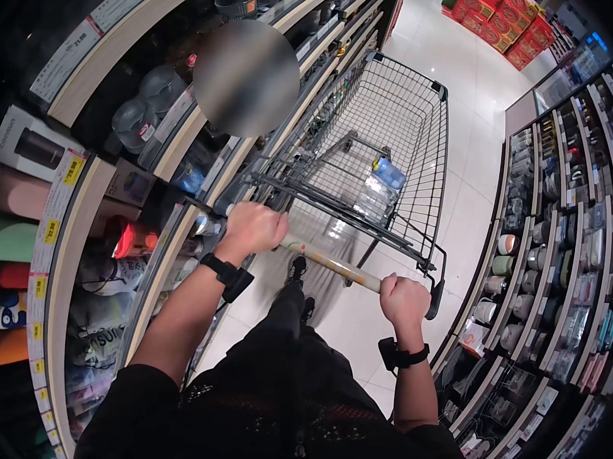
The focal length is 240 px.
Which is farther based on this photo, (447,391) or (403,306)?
(447,391)

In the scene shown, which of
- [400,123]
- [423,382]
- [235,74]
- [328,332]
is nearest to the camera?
[423,382]

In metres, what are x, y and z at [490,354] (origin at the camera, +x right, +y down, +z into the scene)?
(1.059, 0.708, 0.898)

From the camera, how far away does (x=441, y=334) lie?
4.292ft

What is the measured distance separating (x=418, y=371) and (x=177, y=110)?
62.3 cm

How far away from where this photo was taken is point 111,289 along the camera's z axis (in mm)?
376

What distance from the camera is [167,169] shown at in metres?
0.342

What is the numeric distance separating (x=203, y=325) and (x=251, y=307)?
1.283 m

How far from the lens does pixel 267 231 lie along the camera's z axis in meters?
0.417

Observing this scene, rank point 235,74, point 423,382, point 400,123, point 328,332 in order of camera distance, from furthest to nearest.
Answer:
point 328,332, point 400,123, point 235,74, point 423,382

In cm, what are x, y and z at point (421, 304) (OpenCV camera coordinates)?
(22.1, 14.3, 40.0)

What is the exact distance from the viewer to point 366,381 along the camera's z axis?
4.296 feet

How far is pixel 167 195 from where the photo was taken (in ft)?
1.698

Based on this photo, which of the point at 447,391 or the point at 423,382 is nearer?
the point at 423,382

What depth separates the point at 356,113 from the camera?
99.8 centimetres

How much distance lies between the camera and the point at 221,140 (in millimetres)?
584

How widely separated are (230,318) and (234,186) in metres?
1.335

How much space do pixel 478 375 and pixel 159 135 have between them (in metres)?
1.650

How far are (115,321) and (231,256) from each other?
38.8 cm

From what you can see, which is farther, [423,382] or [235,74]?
[235,74]

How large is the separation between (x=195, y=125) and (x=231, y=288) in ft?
0.993

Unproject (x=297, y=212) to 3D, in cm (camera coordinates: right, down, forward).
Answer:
(-5.8, -10.9, 151.6)

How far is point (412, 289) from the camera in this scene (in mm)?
406
